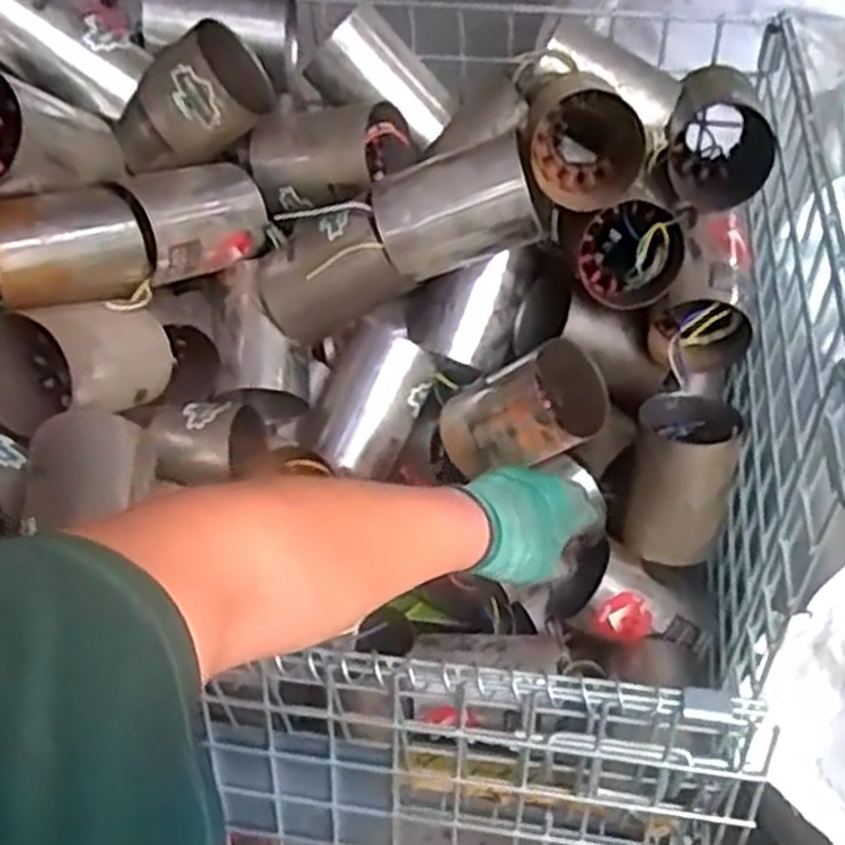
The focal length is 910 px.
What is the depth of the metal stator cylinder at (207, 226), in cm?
82.9
